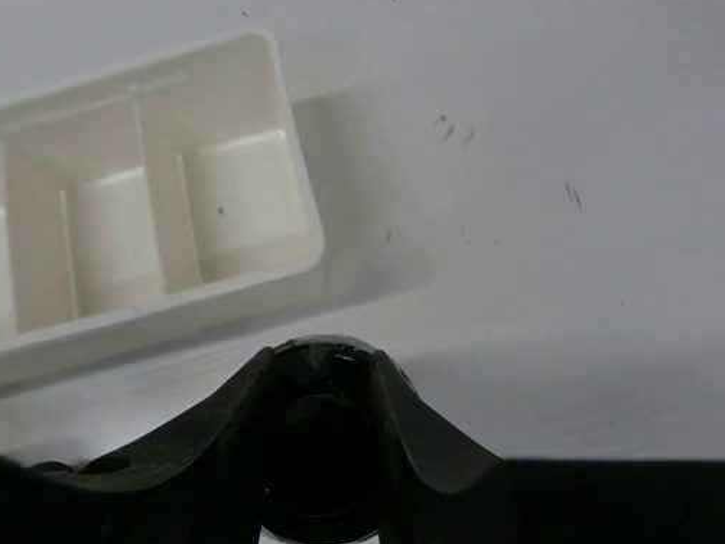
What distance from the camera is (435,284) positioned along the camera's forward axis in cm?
35.2

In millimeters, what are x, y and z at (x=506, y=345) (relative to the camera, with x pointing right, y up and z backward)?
(85, -44, -338)

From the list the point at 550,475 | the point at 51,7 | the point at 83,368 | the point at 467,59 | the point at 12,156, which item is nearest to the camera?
the point at 550,475

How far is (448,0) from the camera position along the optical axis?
0.406 metres

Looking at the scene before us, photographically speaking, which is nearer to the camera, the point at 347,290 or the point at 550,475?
the point at 550,475

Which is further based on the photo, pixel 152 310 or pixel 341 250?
pixel 341 250

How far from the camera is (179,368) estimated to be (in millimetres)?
353

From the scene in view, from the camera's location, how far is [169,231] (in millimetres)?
325

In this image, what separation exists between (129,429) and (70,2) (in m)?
0.335

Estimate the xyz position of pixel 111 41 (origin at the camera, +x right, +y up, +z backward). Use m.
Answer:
(-0.190, 0.175, -0.425)

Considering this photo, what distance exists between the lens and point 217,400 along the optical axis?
0.338 ft

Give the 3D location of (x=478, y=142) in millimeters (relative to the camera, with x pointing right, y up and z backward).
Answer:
(76, 85, -375)

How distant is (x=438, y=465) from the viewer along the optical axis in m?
0.075

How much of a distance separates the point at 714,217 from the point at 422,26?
0.227 m

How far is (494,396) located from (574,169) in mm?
152

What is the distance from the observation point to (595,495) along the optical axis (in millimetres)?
33

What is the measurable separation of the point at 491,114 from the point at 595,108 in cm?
6.6

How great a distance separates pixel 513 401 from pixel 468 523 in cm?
30.3

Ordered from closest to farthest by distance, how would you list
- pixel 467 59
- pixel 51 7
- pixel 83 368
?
pixel 83 368
pixel 467 59
pixel 51 7

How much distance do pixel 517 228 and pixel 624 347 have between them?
94 millimetres

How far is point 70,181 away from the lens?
0.380 metres

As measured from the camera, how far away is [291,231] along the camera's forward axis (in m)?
0.366

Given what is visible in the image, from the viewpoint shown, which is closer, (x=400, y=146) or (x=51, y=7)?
(x=400, y=146)
